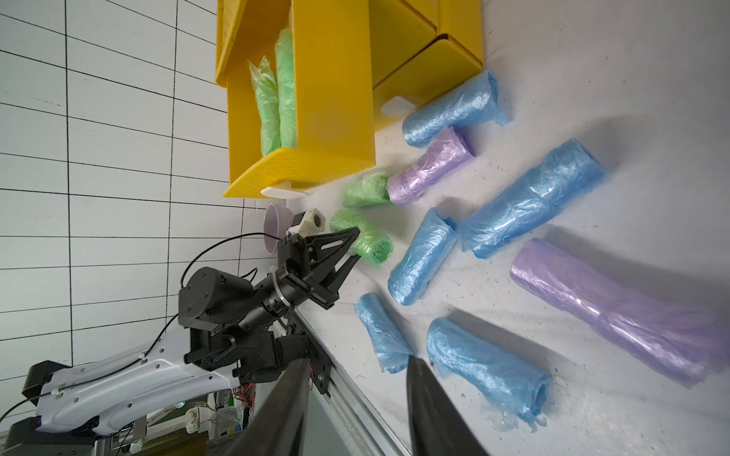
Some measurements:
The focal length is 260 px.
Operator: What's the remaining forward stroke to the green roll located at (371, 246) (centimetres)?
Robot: 22.3
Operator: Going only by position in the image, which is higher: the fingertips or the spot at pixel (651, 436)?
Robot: the fingertips
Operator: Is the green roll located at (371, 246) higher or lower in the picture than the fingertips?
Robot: higher
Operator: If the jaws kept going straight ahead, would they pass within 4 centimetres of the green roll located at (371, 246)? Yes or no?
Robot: no
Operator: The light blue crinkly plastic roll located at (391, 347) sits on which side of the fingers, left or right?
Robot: right
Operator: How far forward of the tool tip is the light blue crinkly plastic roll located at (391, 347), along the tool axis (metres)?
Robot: 0.157
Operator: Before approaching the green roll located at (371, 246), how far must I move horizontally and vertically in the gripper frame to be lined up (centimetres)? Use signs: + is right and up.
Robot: [1.7, -7.9]
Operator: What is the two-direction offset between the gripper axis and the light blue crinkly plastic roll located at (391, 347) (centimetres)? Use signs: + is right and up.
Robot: [4.2, -17.5]
